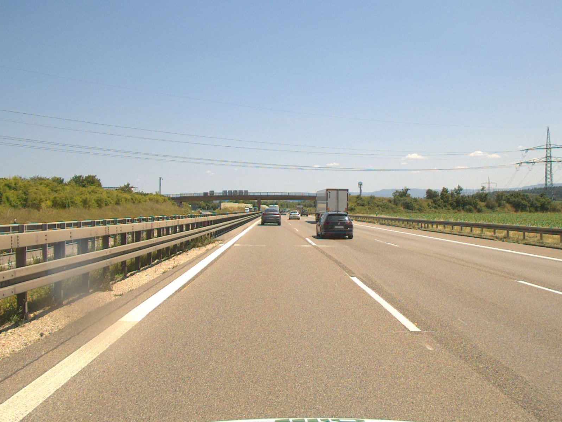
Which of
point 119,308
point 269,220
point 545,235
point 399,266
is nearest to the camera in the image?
point 119,308

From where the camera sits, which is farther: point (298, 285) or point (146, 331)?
point (298, 285)

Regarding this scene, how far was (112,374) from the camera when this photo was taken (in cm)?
529

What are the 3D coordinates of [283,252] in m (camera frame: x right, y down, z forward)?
(0.08, 1.38, 19.81)

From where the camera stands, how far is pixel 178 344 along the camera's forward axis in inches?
253

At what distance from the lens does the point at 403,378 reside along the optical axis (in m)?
5.13

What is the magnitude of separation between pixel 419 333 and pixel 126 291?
19.5 ft

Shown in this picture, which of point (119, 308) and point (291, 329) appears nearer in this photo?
point (291, 329)

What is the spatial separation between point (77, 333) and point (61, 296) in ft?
9.30

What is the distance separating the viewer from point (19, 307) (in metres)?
8.08

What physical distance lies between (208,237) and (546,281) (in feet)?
54.3

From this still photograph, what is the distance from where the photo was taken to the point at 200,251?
2065 cm

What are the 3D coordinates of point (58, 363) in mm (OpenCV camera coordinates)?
(-2200, 1434, 5661)

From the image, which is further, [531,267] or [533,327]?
[531,267]

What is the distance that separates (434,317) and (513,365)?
250cm

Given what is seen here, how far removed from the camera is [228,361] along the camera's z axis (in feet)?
19.5

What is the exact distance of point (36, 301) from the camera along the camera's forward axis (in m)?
9.13

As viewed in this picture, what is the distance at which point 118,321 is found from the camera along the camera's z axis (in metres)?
7.70

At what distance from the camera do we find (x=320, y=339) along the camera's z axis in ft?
22.0

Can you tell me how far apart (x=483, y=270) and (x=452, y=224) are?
2865cm

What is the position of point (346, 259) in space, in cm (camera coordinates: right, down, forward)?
(202, 142, 1746)

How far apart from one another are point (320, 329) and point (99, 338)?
2735mm

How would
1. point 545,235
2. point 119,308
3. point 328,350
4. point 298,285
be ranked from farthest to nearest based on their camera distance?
point 545,235
point 298,285
point 119,308
point 328,350
